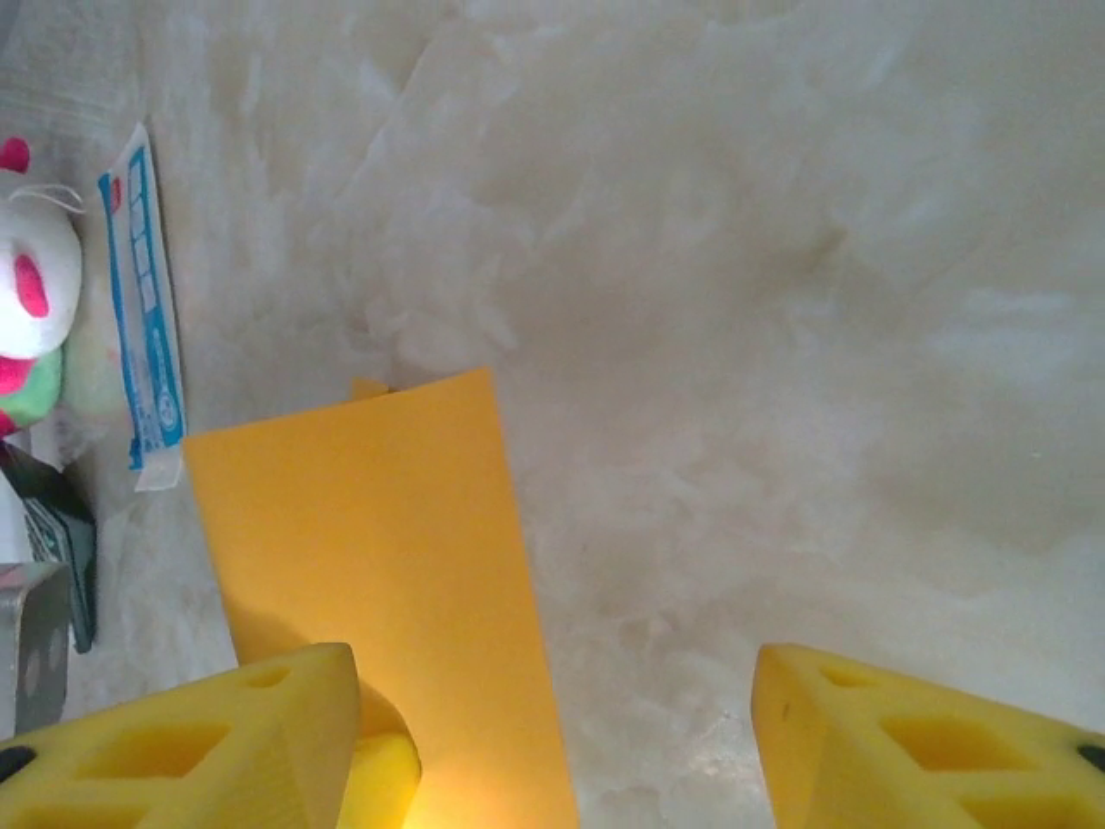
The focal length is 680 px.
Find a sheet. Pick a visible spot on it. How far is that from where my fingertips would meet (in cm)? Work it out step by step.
Where the fingertips would meet: at (557, 678), depth ≈ 9.3 cm
Sheet: at (372, 551), depth ≈ 18.7 cm
Forward = object depth − fingertip depth = 18.7 − 9.3 = 9.4 cm
Right of the fingertips ≈ -5.0 cm
Down from the fingertips ≈ 0.0 cm
Straight-line distance = √(forward² + right² + down²) = √(9.4² + (-5.0)² + 0.0²) = 10.6 cm
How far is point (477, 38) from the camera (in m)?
0.181
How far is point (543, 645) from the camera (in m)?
0.179
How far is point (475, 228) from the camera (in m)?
0.186
